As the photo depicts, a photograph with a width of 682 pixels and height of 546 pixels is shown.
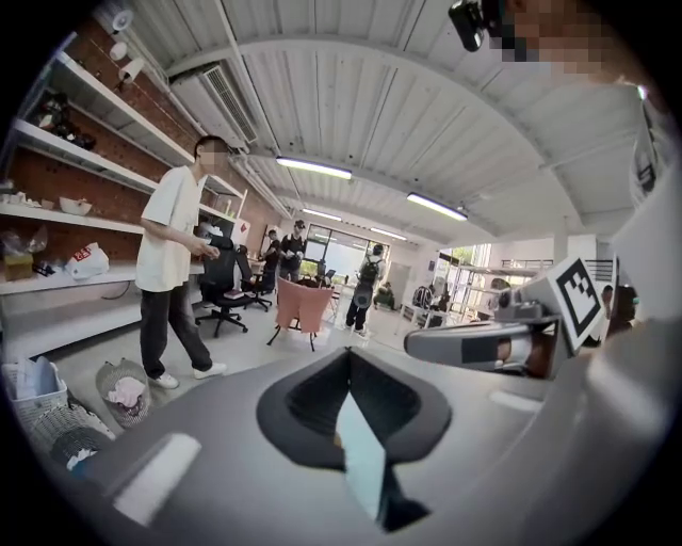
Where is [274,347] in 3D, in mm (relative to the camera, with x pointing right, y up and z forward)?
(-819, -899, 1731)

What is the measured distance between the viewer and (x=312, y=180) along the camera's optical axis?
332.9cm

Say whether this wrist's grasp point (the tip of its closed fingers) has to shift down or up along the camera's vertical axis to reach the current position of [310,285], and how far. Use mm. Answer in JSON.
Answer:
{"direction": "down", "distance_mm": 106}

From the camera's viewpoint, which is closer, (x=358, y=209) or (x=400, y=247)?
(x=358, y=209)

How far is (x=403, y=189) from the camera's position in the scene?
8.192ft

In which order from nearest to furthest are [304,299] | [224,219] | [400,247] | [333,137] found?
[304,299] < [333,137] < [224,219] < [400,247]

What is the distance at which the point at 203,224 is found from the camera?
189.7 centimetres

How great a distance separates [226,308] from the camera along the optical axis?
1.717 meters

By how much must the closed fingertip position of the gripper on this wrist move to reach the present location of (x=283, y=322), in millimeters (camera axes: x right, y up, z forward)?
(-677, -521, 1603)

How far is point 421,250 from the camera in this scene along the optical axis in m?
4.955

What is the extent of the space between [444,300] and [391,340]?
1.770 meters

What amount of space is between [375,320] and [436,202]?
299.1cm

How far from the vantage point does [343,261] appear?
4.752 m

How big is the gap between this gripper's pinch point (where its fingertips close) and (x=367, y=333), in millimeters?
3119

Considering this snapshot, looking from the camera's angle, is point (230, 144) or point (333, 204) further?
point (333, 204)

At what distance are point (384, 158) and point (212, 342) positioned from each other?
324.1 centimetres

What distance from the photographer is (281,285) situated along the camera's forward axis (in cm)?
166.5

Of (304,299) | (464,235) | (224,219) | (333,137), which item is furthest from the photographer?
(464,235)

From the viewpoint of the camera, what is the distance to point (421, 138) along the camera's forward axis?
4.858ft

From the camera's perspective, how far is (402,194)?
2.581 meters

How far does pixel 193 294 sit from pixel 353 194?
3.695 metres

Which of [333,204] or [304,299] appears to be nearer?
[304,299]

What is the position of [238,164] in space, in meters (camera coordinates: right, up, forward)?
(-1.907, 1.947, 2.300)

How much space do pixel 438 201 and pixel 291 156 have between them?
274.7 centimetres

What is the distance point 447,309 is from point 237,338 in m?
4.082

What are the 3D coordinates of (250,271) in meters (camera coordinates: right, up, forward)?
(-1.761, 0.007, 2.831)

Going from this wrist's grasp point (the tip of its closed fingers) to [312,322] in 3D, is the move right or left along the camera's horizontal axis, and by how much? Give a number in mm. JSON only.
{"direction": "left", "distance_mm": 354}
